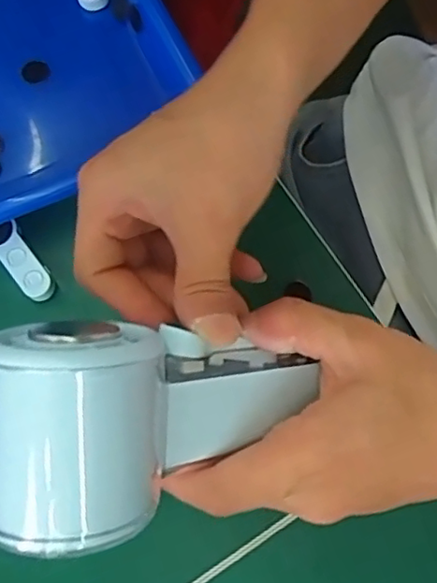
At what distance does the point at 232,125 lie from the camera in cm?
21.1

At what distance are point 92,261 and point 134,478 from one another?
7.7 centimetres

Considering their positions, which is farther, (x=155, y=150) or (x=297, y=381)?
(x=297, y=381)

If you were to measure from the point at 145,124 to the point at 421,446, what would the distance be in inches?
6.14

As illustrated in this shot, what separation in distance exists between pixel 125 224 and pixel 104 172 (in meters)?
0.021

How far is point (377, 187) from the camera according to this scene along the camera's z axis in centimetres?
37.2

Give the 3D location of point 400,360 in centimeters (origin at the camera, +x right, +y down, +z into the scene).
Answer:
(6.7, 2.4, 22.7)

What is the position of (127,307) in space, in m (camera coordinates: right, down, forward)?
(-0.034, 0.005, 0.229)

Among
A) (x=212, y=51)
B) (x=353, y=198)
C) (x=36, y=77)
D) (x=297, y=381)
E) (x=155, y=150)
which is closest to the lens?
(x=155, y=150)

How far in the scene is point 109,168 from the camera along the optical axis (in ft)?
0.709

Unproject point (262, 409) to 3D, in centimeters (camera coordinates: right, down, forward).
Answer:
(1.6, 4.2, 23.1)

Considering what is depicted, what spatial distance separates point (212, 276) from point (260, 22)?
0.341 ft

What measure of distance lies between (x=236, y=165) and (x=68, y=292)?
5.08 inches

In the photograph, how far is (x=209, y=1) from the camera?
0.732m

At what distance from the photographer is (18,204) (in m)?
0.280

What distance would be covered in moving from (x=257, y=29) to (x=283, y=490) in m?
0.171

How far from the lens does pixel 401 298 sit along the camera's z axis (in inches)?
14.11

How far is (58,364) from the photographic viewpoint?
0.176 m

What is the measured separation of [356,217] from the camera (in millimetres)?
386

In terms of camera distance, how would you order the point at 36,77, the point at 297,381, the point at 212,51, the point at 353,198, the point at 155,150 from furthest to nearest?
the point at 212,51, the point at 353,198, the point at 36,77, the point at 297,381, the point at 155,150

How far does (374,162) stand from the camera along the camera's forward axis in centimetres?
37.5

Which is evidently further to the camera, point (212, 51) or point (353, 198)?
point (212, 51)

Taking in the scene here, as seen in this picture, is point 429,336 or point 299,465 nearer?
point 299,465
